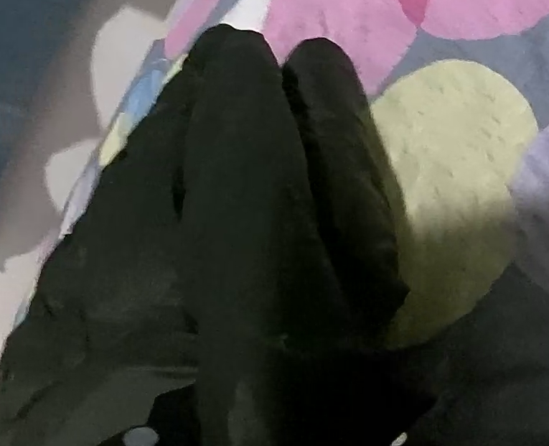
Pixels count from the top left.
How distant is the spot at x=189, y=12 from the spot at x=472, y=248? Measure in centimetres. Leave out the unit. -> 42.6
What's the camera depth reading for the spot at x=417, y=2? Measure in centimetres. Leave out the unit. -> 15.9
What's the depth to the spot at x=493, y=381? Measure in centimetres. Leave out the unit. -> 9.0
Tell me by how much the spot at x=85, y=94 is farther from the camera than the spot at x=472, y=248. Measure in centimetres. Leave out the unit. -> 55.4
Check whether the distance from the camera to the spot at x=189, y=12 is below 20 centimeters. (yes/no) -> No
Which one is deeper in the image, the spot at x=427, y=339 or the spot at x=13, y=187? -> spot at x=13, y=187
